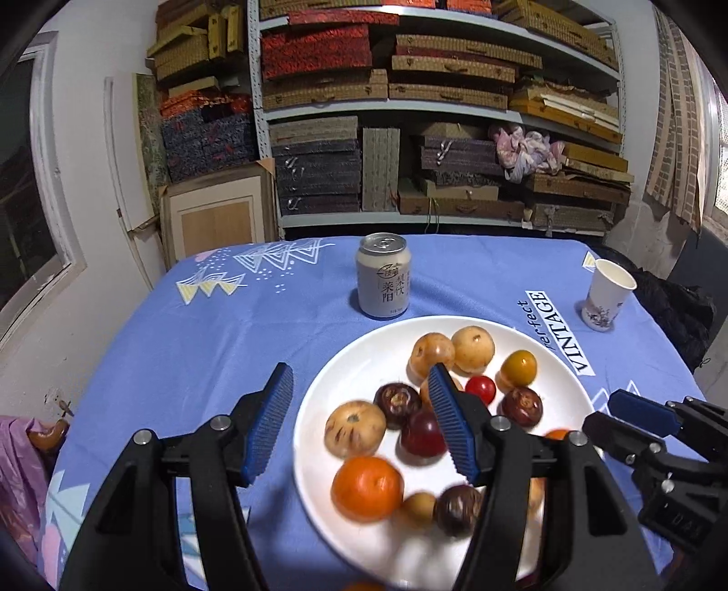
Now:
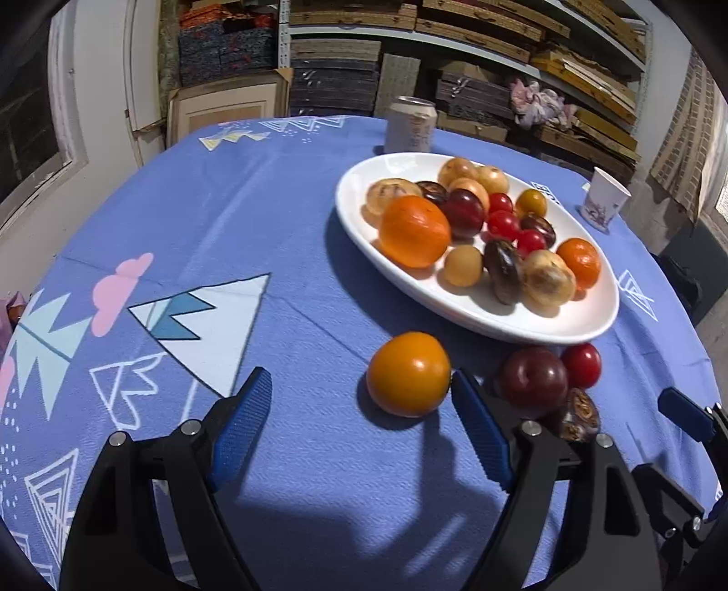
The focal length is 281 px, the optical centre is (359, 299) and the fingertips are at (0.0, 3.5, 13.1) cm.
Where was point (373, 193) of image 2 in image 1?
[330, 436]
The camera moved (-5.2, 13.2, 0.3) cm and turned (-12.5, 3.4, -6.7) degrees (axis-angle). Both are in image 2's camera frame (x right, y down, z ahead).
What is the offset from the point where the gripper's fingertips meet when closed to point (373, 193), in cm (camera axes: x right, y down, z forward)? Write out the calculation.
In image 1: (330, 436)
Lens distortion: too large to triangulate
Depth by eye ≈ 19.9 cm
Right of the camera ≈ 1.1 cm
Down from the camera ≈ -7.9 cm
From the fingertips = (right, down, depth) − fingertips = (1.1, -7.9, 19.9) − (0.0, 3.5, 13.1) = (1.1, -11.4, 6.8) cm
Is that point where the fingertips would close? no
